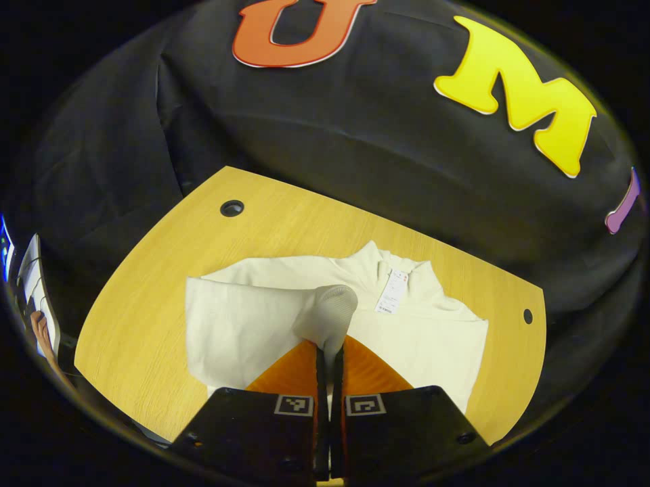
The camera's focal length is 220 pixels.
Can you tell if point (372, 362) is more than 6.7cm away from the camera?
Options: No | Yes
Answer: Yes
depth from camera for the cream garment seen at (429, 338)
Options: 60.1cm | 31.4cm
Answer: 31.4cm
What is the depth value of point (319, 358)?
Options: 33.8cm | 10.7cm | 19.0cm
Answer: 10.7cm
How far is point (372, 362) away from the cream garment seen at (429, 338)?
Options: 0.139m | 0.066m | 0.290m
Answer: 0.290m
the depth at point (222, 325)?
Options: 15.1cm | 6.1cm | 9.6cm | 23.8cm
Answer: 23.8cm
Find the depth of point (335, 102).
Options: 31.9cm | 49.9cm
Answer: 31.9cm
